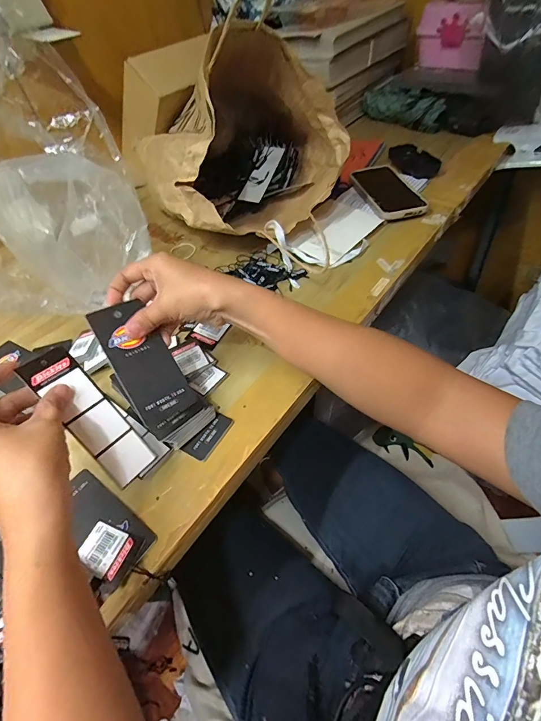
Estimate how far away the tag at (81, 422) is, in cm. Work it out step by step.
Opposite edges: (35, 356), (143, 473)
Actual span ≈ 12.6 cm
Span in the image = √((143 - 35)² + (473 - 356)²) = 159 px
Focal length ≈ 370 px
Depth = focal length × actual span / span in the image = 370 × 12.6 / 159 = 29.3 cm
